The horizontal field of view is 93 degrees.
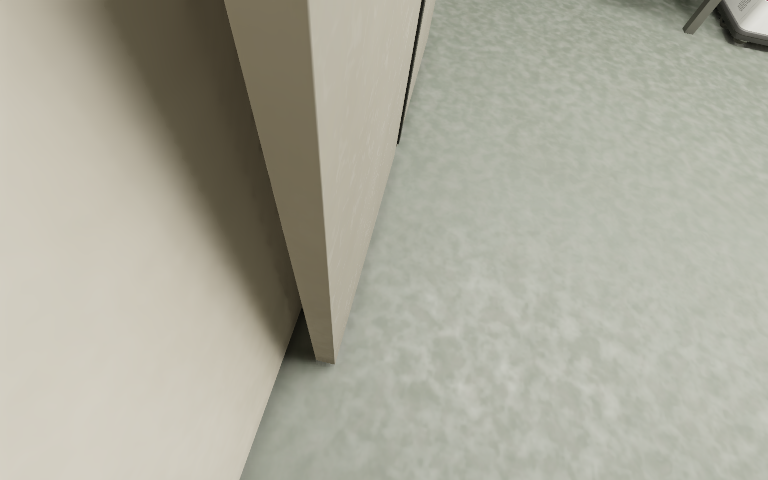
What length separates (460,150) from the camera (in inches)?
53.76

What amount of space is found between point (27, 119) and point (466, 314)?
0.976 m

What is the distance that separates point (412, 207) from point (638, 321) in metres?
0.752

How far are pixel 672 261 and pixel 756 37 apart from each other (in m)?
1.693

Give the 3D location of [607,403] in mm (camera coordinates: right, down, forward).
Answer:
(577, 422, 942)

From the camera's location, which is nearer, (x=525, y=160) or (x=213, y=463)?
(x=213, y=463)

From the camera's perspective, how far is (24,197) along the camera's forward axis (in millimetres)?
201

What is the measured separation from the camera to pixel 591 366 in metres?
0.988

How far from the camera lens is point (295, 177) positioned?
1.047 feet

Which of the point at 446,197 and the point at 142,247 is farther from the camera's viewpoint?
the point at 446,197

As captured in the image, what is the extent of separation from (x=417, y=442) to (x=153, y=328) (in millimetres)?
704

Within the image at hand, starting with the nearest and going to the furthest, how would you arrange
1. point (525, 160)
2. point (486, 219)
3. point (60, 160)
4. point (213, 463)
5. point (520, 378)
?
point (60, 160)
point (213, 463)
point (520, 378)
point (486, 219)
point (525, 160)

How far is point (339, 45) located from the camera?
0.270 metres

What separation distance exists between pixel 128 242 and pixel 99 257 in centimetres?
2.7

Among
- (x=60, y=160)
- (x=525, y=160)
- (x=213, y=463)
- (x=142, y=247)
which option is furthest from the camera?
(x=525, y=160)

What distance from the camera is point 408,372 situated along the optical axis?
93.2cm

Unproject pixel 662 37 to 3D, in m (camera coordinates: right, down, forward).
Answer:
(1.499, -1.090, 1.962)

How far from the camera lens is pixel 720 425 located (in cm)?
94.1

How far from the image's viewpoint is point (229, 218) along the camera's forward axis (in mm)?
448

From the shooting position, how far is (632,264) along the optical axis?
1175 millimetres

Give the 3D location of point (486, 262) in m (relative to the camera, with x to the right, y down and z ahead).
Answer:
(0.316, 0.069, 1.125)

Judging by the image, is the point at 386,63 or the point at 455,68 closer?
the point at 386,63

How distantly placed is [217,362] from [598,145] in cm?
154.4
